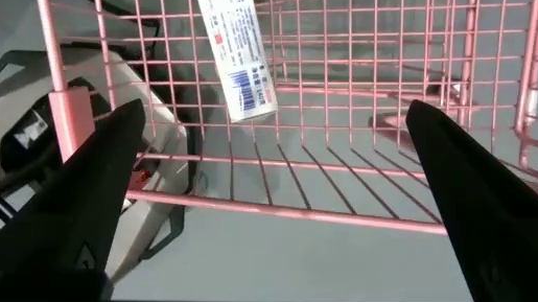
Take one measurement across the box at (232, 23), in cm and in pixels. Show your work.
Physical size ≈ 4.0 cm
Endpoints: (205, 30), (256, 18)
Size in the image = √((256 - 205)² + (30 - 18)²) = 52 px
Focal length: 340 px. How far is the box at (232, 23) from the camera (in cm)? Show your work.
Depth = focal length · physical size / size in the image = 340 · 4.0 / 52 = 26.2 cm
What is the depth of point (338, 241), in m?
1.021
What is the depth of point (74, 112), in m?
0.227
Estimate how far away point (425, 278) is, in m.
1.017
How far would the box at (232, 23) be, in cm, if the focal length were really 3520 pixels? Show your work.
Depth = focal length · physical size / size in the image = 3520 · 4.0 / 52 = 270.8 cm
